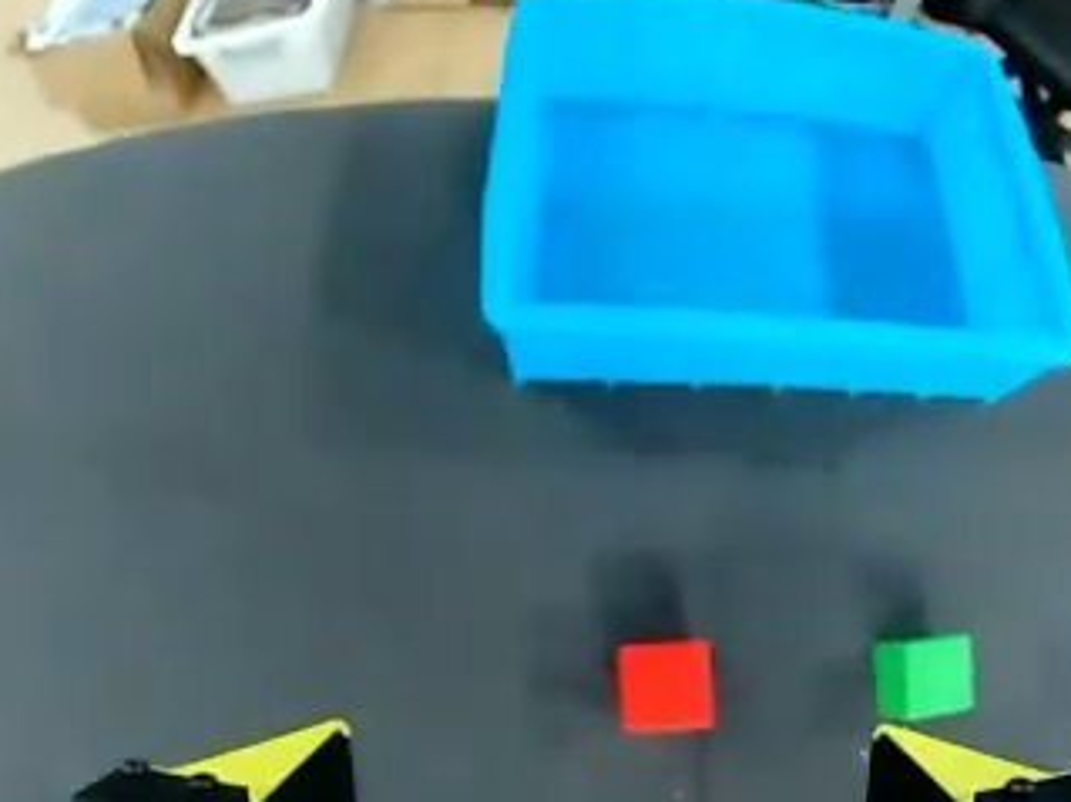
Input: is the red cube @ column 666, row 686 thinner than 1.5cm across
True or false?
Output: False.
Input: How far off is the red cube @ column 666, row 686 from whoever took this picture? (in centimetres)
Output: Somewhere near 23.4cm.
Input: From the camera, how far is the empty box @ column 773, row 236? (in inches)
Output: Depth: 12.1in.
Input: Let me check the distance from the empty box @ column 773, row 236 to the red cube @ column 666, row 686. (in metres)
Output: 0.203m
